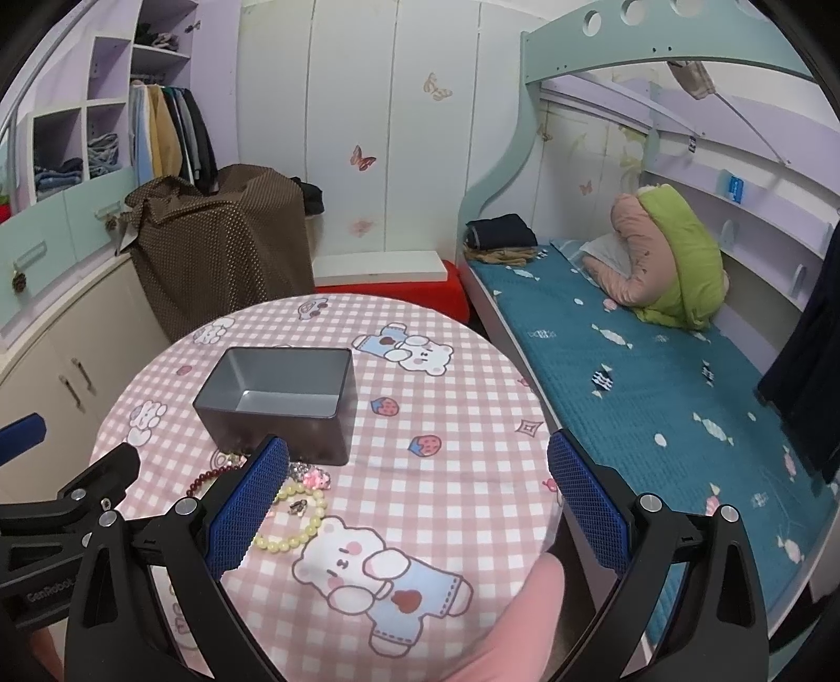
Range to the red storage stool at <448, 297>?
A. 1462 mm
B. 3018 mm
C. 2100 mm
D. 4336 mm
A. 1462 mm

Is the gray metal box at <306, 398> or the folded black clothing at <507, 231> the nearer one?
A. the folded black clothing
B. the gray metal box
B. the gray metal box

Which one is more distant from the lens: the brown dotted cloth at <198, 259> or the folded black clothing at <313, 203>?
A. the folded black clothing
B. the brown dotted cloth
A. the folded black clothing

